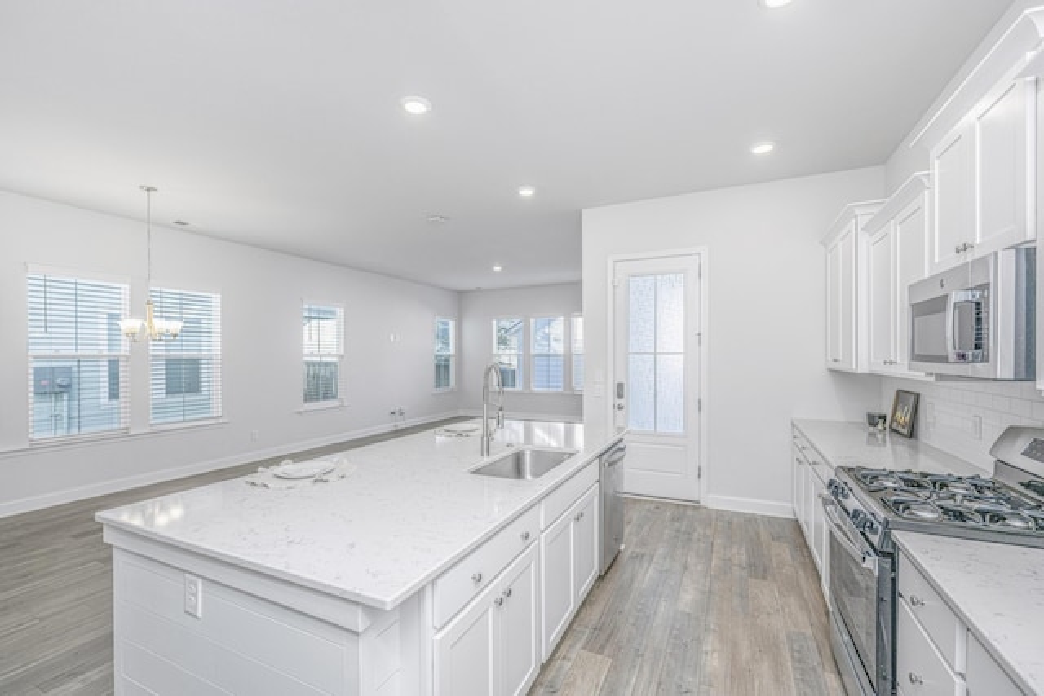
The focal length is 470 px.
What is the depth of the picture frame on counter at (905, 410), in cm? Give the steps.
Endpoints: (908, 390), (900, 435)
Actual size ≈ 30.1 cm
Size in pixels = √((908 - 900)² + (435 - 390)²) = 46 px
Distance from the camera = focal length × actual size / size in pixels = 470 × 30.1 / 46 = 307.5 cm
